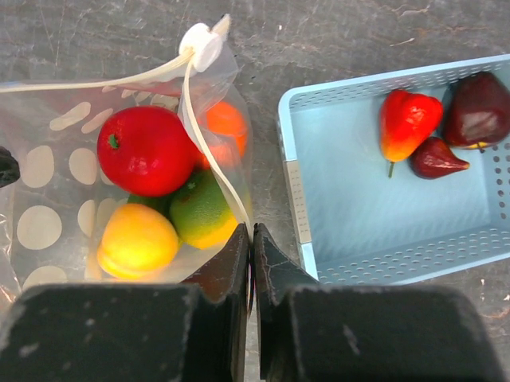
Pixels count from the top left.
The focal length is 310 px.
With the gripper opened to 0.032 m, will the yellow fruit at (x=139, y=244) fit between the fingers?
No.
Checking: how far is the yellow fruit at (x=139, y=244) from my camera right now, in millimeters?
234
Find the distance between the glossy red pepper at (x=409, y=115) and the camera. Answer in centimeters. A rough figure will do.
33
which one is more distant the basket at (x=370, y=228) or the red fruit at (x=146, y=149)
basket
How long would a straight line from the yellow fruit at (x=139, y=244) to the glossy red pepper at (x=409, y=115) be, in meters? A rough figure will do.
0.30
